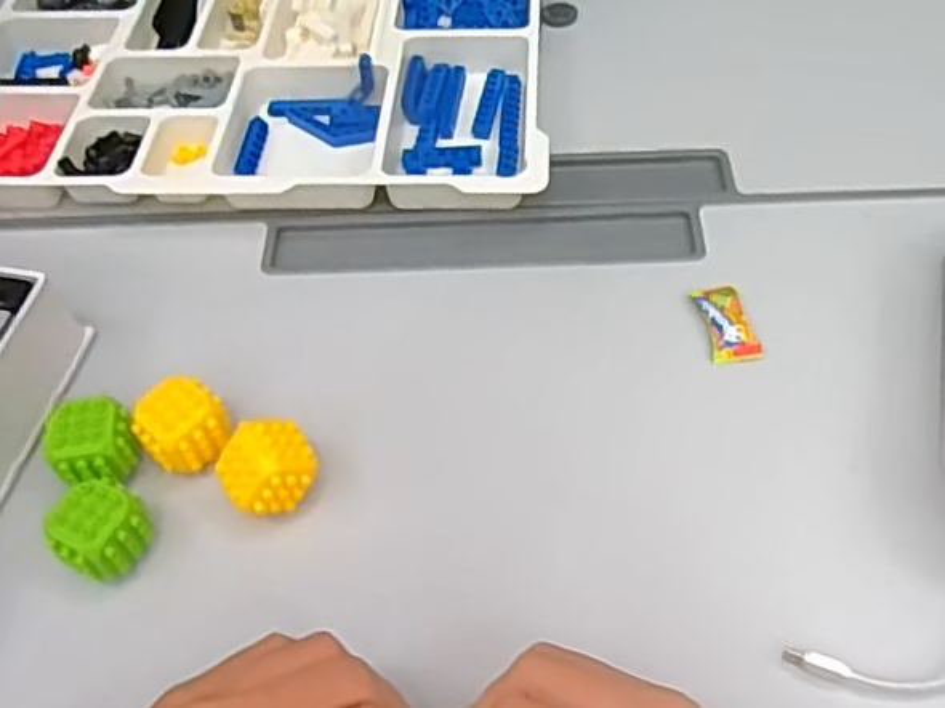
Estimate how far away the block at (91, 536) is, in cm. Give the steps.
Edge pixels: (59, 498), (140, 560)
True size ≈ 4.4 cm
Size in the image = √((140 - 59)² + (560 - 498)²) = 102 px
Focal length ≈ 940 px
Depth = focal length × true size / size in the image = 940 × 4.4 / 102 = 40.5 cm
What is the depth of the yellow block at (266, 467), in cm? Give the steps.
Edge pixels: (214, 467), (318, 467)
True size ≈ 4.7 cm
Size in the image = 318 - 214 = 104 px
Depth = focal length × true size / size in the image = 940 × 4.7 / 104 = 42.5 cm
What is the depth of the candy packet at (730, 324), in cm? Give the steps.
Edge pixels: (713, 287), (740, 362)
True size ≈ 4.0 cm
Size in the image = √((740 - 713)² + (362 - 287)²) = 80 px
Depth = focal length × true size / size in the image = 940 × 4.0 / 80 = 47.0 cm
